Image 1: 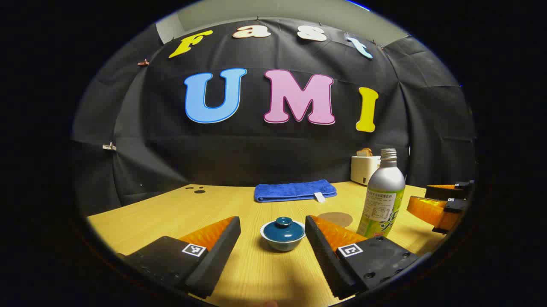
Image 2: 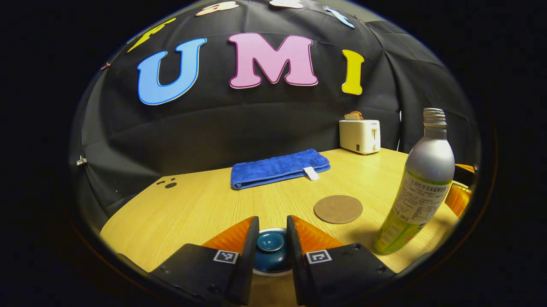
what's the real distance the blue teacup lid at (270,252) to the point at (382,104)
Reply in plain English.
Straight line: 99.4cm.
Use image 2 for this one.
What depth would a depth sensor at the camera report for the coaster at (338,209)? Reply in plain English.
Estimated at 21.1cm.
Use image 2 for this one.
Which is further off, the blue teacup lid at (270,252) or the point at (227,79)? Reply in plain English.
That's the point at (227,79).
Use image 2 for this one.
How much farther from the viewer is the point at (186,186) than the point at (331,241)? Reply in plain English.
by 34.1cm
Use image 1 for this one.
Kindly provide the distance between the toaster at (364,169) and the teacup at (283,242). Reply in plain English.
The distance is about 62.8cm.
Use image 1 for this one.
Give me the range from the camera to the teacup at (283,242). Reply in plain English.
Maybe 16.1cm.
